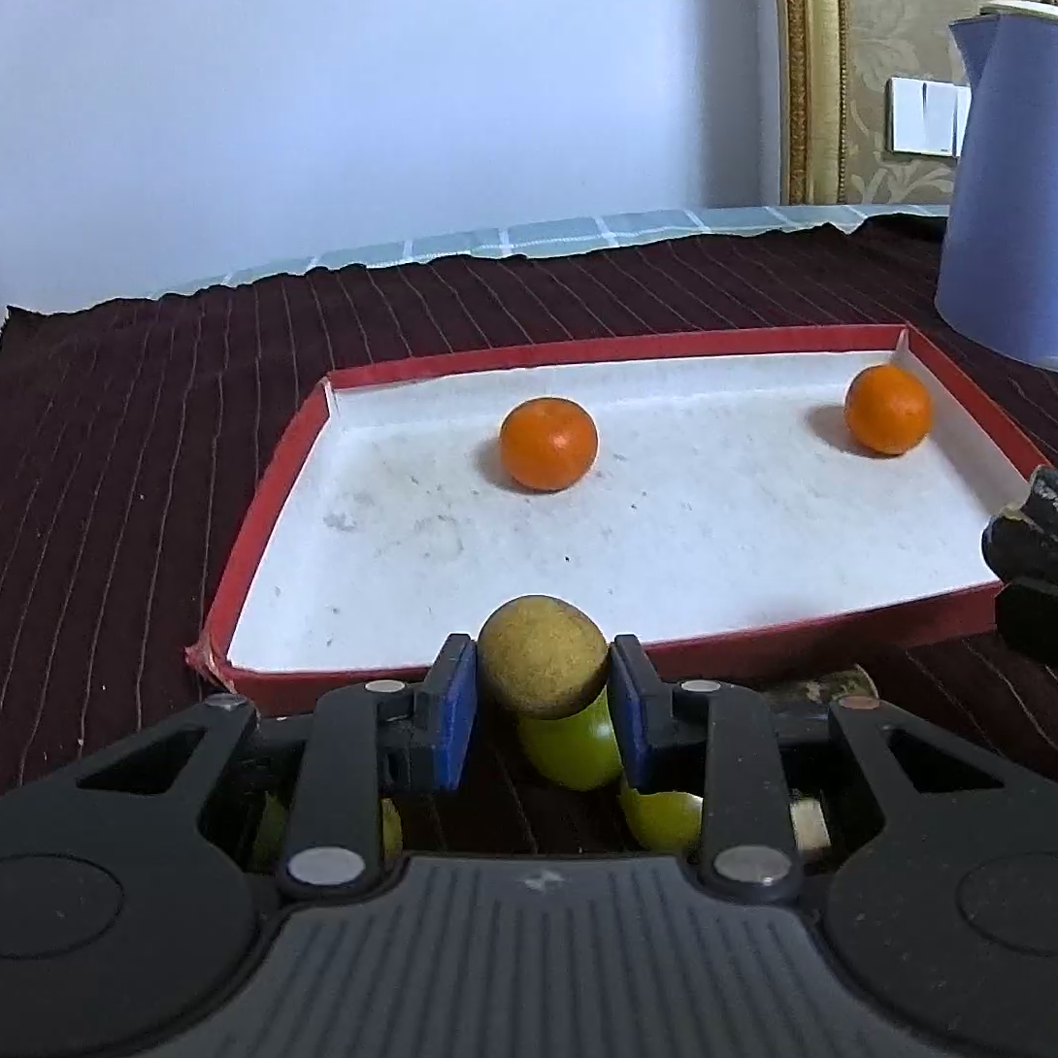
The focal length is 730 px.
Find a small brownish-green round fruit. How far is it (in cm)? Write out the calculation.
Position in the image: (540, 648)
Opposite edges: (537, 717), (545, 596)
Size in pixels = √((545 − 537)² + (717 − 596)²) = 121 px
True size ≈ 2.5 cm
Distance from the camera = focal length × true size ÷ size in pixels = 730 × 2.5 ÷ 121 = 15.1 cm
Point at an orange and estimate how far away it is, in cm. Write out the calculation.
Position in the image: (545, 439)
Opposite edges: (500, 444), (597, 444)
Size in pixels = 597 − 500 = 97 px
True size ≈ 4.1 cm
Distance from the camera = focal length × true size ÷ size in pixels = 730 × 4.1 ÷ 97 = 30.9 cm
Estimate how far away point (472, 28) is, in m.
0.75
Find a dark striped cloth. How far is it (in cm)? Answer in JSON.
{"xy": [22, 610], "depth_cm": 27.6}
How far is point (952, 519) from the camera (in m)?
0.28
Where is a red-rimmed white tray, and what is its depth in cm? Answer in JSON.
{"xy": [729, 530], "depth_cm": 28.6}
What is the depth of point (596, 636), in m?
0.14
